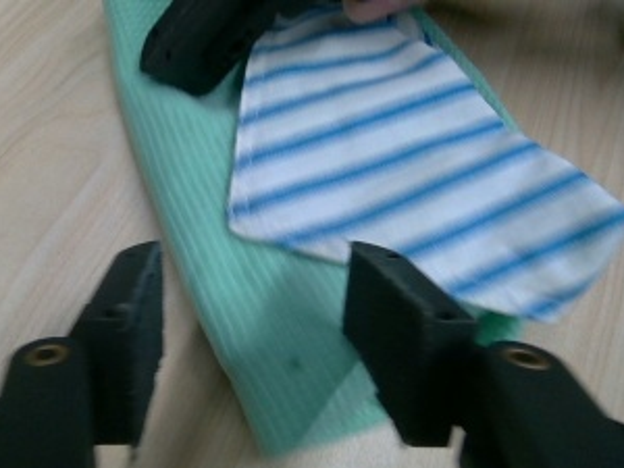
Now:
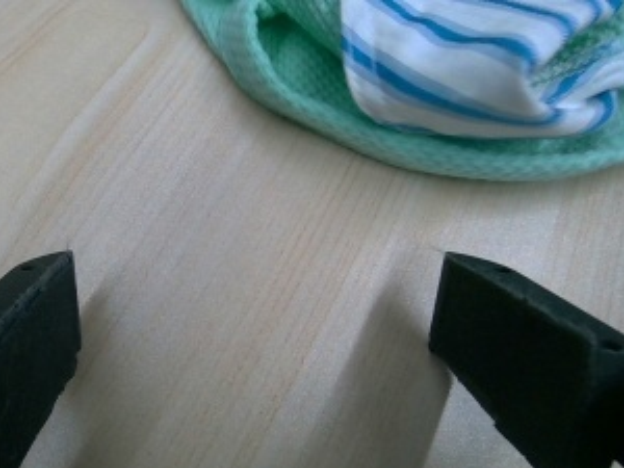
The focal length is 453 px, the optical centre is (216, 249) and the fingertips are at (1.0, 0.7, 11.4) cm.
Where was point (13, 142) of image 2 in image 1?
out of view
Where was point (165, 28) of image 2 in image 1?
[116, 157]
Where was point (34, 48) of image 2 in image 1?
out of view
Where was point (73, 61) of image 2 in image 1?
[33, 189]
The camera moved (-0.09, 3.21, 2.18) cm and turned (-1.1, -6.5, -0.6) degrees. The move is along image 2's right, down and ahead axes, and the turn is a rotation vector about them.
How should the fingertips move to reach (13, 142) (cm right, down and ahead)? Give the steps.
In image 1: out of view, so can't triangulate
Estimated depth ≈ 12.2 cm
Right of the camera = (x − centre x) × depth / focal length = (13 − 216) × 12.2 / 453 = -5.5 cm
Down from the camera = (y − centre y) × depth / focal length = (142 − 249) × 12.2 / 453 = -2.9 cm
Offset = (right, down, depth) − fingertips = (-5.5, -2.9, 12.2) − (1.0, 0.7, 11.4) = (-6.5, -3.6, 0.8) cm
Would closing now pinch that exact spot? no
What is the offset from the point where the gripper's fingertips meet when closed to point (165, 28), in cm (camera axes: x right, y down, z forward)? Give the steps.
In image 1: (116, 157)
Lens distortion: small
Corrected for the turn = (116, 157) rotated by (1.1, 6.5, 0.6) degrees = (169, 149)
Disparity in y = 149 − 28 = 121 px
Pixels from centre = 149 − 249 = -100 px
Depth = (focal length × move down − pixels from centre × move ahead) / disparity = (453 × 3.21 − (-100) × 2.18) / 121 = (1454.13 − (-218)) / 121 = 1672.13 / 121 = 13.8 cm
Right of the camera = (x − centre x) × depth / focal length = (165 − 216) × 13.8 / 453 = -1.6 cm
Down from the camera = (y − centre y) × depth / focal length = (28 − 249) × 13.8 / 453 = -6.7 cm
Offset = (right, down, depth) − fingertips = (-1.6, -6.7, 13.8) − (1.0, 0.7, 11.4) = (-2.6, -7.4, 2.4) cm
Would closing now pinch that exact spot? no
